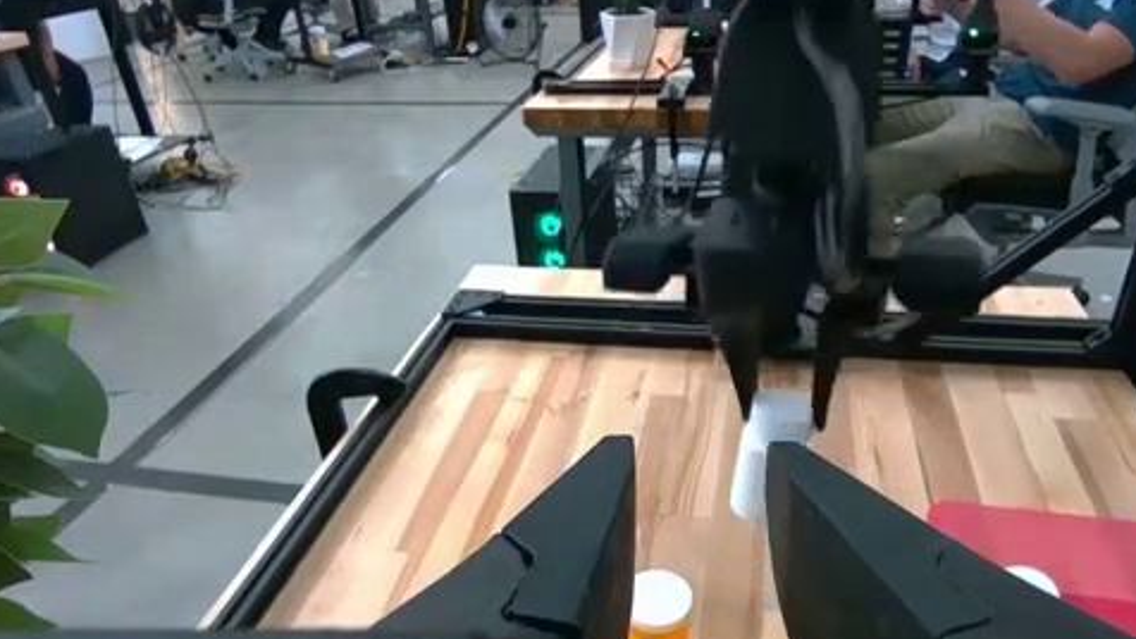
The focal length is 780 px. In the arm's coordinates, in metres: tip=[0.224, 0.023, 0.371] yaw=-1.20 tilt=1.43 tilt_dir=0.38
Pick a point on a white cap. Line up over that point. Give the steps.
White cap: pixel (664, 592)
Going straight down, the gripper lands: below the picture
Gap right in the picture ≈ -0.010 m
Gap up in the picture ≈ 0.271 m
Picture right, in the arm's axes = (cos(yaw), sin(yaw)) = (cos(-1.20), sin(-1.20)) = (0.362, -0.932)
Picture up, in the arm's axes = (-sin(yaw), cos(yaw)) = (0.932, 0.362)
Move = gap right × picture right + gap up × picture up = -0.010 × (0.362, -0.932) + 0.271 × (0.932, 0.362) = (0.249, 0.107) m
Goal = tip + move = (0.224, 0.023) + (0.249, 0.107) = (0.473, 0.130) m
Length of the move = √(0.249² + 0.107²) = 0.271 m
Lined up already (within 0.02 m)? 0.271 ≥ 0.02, so no
